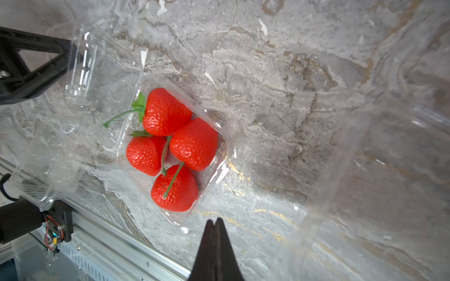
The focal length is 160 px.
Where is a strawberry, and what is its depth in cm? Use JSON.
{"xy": [174, 189], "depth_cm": 13.2}
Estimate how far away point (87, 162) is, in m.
0.25
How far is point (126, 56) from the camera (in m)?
0.18
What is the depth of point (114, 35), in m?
0.19
